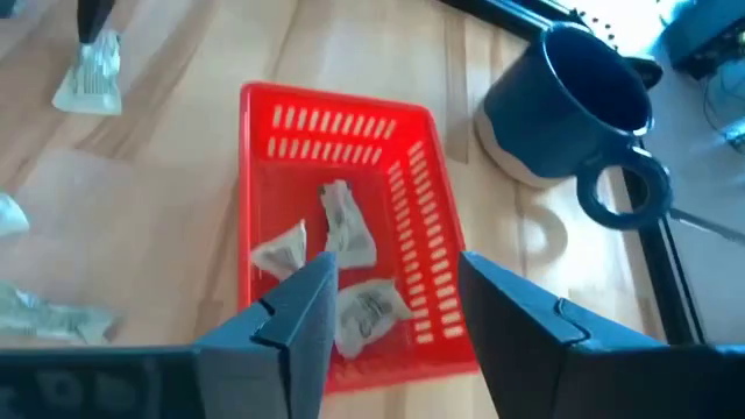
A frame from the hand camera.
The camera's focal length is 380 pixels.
**Question:** If I pad the canvas so the dark blue mug ends up centred, which side needs the extra padding, left or right?
**Answer:** right

**Question:** Is the gripper's right side, from the camera's view, the side facing the dark blue mug?
**Answer:** yes

